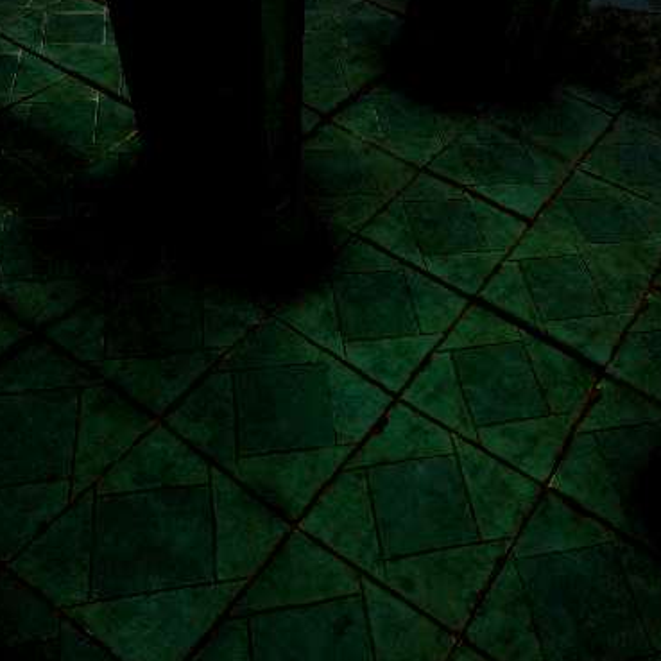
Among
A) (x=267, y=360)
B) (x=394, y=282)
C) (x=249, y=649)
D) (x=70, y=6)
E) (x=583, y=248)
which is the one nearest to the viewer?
(x=249, y=649)

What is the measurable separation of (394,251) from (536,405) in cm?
122

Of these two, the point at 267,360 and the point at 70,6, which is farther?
the point at 70,6

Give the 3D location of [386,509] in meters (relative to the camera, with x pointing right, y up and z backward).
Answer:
(0.25, -0.79, -2.46)

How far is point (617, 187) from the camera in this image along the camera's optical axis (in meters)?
3.98

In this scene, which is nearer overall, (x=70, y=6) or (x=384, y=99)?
(x=384, y=99)

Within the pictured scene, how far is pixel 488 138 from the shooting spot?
4155 mm

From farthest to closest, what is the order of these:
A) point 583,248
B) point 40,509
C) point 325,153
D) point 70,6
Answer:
point 70,6 → point 325,153 → point 583,248 → point 40,509

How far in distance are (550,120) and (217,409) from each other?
11.1ft

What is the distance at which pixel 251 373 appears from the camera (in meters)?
2.85

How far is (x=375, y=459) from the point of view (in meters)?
2.61

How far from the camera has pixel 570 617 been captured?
220 centimetres

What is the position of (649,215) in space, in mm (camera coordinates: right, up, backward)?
(2128, 755, -3800)

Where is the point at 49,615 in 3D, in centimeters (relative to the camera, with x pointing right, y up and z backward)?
(-106, -108, -212)

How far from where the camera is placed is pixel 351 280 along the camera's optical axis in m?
3.28

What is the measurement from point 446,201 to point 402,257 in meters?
0.61

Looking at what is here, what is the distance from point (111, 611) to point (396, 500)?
1220 mm

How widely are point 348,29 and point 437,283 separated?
2751 millimetres

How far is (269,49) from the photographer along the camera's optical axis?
2.43 meters

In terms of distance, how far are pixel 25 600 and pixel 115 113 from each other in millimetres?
3097

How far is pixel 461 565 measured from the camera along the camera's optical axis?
232 centimetres

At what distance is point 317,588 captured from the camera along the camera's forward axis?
225 centimetres

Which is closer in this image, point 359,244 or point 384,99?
point 359,244
